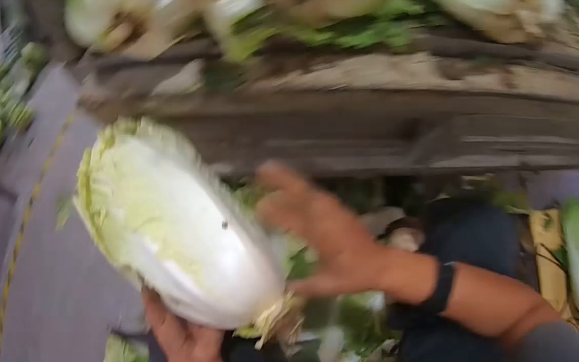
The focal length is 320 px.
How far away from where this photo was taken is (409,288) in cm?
29.9

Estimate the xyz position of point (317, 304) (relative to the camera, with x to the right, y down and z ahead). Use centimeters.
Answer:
(6.5, 30.9, 74.4)

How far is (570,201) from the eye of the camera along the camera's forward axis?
0.482 meters

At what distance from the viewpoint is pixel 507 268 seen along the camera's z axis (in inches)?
39.78

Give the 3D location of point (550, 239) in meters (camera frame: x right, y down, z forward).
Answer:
(0.526, 0.135, 0.475)

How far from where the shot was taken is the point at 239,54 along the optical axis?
27.4cm

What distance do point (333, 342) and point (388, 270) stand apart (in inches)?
19.83

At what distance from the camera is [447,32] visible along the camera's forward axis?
0.968 feet

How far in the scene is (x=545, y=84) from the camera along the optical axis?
0.283m

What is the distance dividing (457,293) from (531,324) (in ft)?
0.332

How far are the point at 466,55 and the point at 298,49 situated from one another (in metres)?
0.194

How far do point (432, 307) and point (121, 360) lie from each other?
0.808 metres

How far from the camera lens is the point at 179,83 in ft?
1.058

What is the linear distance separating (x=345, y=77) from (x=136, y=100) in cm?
23.9

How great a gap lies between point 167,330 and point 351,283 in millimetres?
193

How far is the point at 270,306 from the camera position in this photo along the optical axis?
0.841 feet

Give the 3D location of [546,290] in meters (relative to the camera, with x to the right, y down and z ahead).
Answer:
(0.504, 0.235, 0.448)

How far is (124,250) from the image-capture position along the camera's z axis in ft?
0.880
